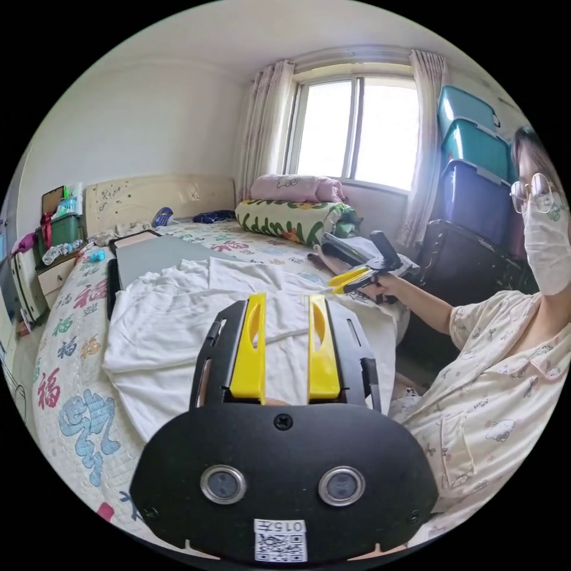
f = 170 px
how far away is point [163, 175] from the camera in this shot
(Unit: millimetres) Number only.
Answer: 2436
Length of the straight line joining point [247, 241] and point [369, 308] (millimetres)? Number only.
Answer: 1542
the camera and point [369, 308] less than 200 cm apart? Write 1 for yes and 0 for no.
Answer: 1
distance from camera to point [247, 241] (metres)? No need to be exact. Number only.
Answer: 1.88
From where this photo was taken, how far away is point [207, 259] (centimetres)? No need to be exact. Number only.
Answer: 122
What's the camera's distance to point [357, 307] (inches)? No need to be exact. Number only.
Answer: 32
